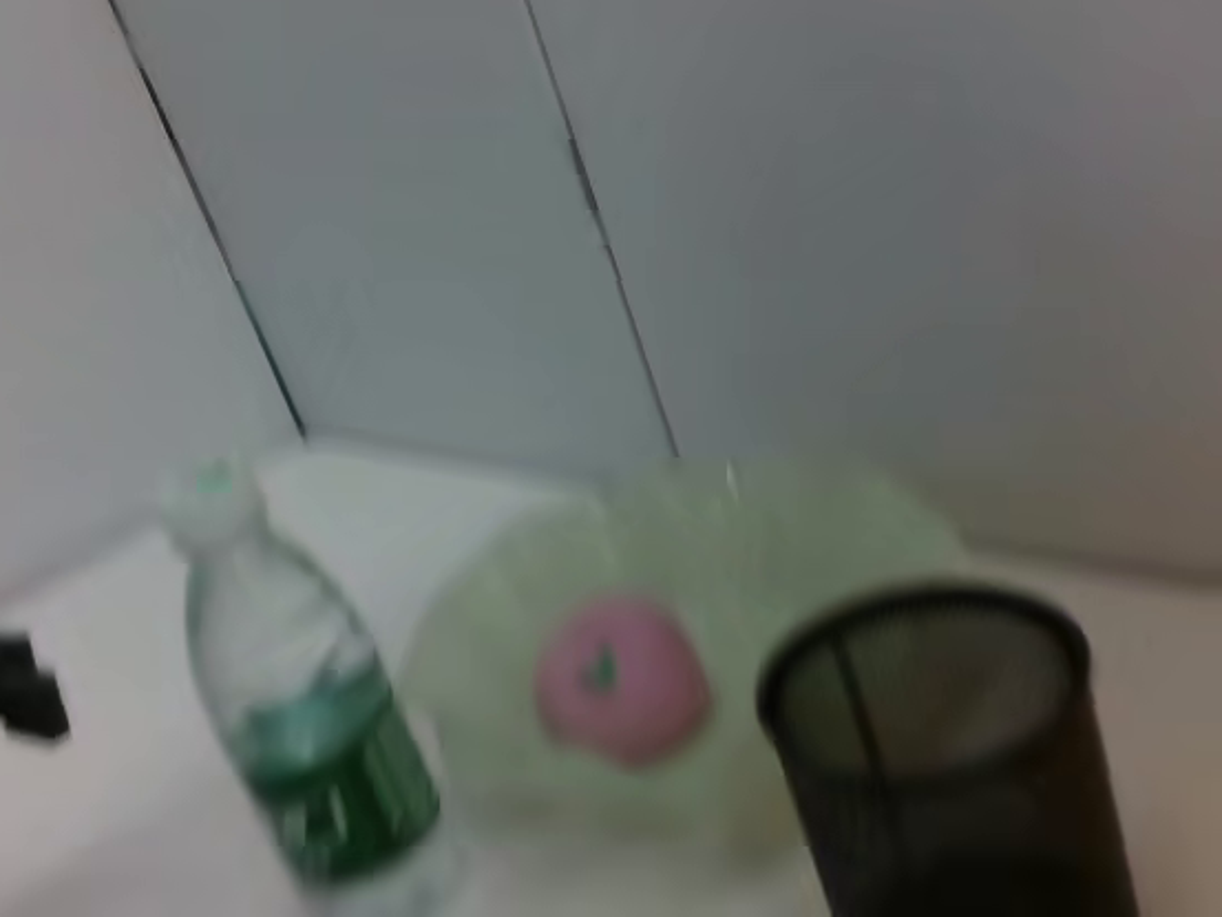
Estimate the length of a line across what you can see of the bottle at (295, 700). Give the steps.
True size ≈ 5.7 cm
Edge pixels: (222, 737), (380, 658)
Size in the image = √((380 - 222)² + (737 - 658)²) = 177 px
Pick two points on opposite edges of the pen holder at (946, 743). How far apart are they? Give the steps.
True size ≈ 7.4 cm
Edge pixels: (793, 794), (1099, 736)
Size in the image = √((1099 - 793)² + (794 - 736)²) = 311 px
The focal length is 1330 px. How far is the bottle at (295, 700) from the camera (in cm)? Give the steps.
Distance = focal length × true size / size in the image = 1330 × 5.7 / 177 = 42.8 cm
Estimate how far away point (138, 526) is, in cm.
93.2
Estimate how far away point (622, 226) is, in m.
0.635
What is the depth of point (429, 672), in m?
0.527
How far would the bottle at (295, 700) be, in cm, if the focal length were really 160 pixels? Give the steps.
Distance = focal length × true size / size in the image = 160 × 5.7 / 177 = 5.2 cm
